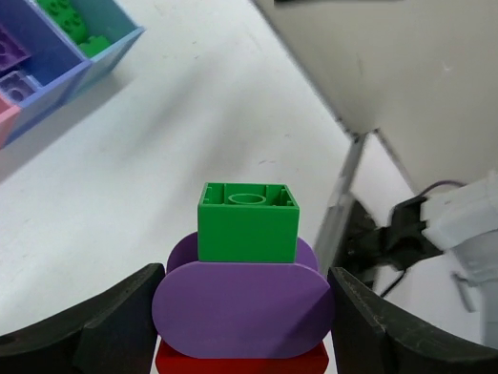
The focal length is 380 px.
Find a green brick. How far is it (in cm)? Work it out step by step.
Pixel: (248, 221)
Edges: (198, 222), (298, 222)
Apparent size = 298 - 198 = 100 px
Physical size ≈ 3.1 cm
Depth = focal length * physical size / apparent size = 380 * 3.1 / 100 = 11.8 cm
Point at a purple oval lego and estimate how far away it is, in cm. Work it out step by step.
Pixel: (214, 309)
Edges: (153, 310), (333, 310)
Apparent size = 333 - 153 = 180 px
Physical size ≈ 6.1 cm
Depth = focal length * physical size / apparent size = 380 * 6.1 / 180 = 12.9 cm
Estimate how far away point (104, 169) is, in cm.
36.7
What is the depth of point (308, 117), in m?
0.642
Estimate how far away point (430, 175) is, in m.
0.820
